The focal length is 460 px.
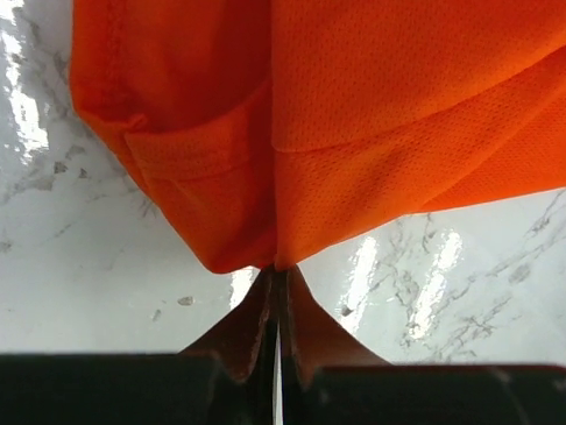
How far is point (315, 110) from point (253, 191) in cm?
2.8

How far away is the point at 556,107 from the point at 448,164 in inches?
2.05

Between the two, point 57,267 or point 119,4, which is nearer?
point 119,4

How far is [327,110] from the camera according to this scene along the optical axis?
114 millimetres

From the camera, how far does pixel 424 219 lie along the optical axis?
17.8 cm

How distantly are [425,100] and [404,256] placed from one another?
85 millimetres

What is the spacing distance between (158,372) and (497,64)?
4.71 inches

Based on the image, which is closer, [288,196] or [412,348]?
[288,196]

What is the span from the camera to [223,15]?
0.112 meters

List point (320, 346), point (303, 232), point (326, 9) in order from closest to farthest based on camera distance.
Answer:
point (320, 346) < point (326, 9) < point (303, 232)

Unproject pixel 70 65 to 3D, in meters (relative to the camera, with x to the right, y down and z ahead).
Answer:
(-0.049, -0.034, 0.105)

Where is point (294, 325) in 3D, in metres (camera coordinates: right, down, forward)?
(0.002, 0.023, 0.094)

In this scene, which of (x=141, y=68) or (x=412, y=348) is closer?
(x=141, y=68)

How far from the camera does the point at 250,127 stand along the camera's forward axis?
11.8 centimetres

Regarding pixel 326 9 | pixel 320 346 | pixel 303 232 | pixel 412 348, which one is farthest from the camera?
pixel 412 348

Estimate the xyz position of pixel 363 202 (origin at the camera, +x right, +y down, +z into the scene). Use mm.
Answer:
(23, -3, 131)

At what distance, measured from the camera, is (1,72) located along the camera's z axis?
0.105 metres

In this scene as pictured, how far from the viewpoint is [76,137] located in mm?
118

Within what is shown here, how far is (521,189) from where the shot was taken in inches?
6.67

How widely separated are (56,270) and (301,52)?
0.097m

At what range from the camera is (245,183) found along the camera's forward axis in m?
0.124

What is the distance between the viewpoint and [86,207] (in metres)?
0.130

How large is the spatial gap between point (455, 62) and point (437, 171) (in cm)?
3.1
